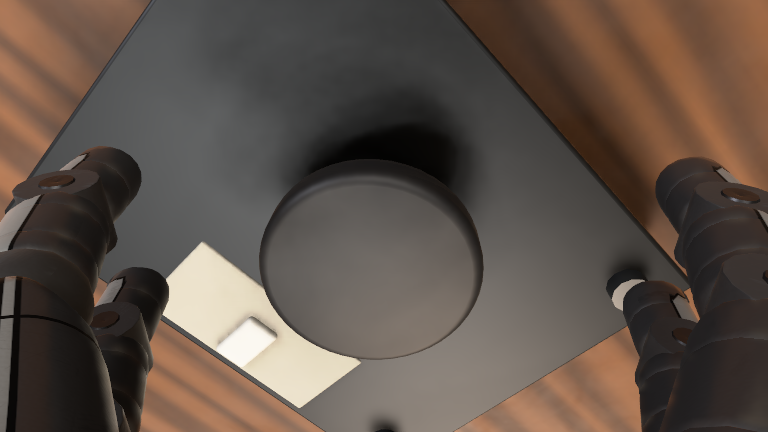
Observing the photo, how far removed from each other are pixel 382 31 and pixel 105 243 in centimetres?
10.6

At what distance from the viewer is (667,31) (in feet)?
0.653

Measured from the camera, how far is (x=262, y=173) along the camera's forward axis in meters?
0.186

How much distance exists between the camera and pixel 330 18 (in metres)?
0.160

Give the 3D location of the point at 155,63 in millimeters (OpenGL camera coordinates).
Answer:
(-78, 52, -169)

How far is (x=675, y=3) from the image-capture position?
0.194 meters

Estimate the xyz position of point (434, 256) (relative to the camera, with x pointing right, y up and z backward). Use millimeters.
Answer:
(16, -13, -159)

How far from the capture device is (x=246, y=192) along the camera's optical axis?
19.1 centimetres

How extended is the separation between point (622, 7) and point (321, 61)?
123mm

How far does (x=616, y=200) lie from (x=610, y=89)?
0.055 meters

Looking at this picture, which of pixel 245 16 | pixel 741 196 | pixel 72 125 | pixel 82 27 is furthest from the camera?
pixel 82 27

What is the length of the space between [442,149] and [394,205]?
0.039 m

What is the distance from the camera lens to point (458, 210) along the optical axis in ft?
0.504

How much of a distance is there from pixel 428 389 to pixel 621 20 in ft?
0.593

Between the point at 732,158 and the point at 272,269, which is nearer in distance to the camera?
the point at 272,269

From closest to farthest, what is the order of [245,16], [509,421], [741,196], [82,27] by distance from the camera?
[741,196], [245,16], [82,27], [509,421]

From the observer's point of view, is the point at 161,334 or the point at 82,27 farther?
the point at 161,334

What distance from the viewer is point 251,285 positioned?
210 mm

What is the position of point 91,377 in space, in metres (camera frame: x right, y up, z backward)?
(-0.036, -0.020, -0.060)

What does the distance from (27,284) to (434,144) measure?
0.133m

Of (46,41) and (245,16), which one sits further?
(46,41)

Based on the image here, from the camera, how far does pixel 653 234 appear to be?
0.242m

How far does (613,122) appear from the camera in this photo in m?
0.217
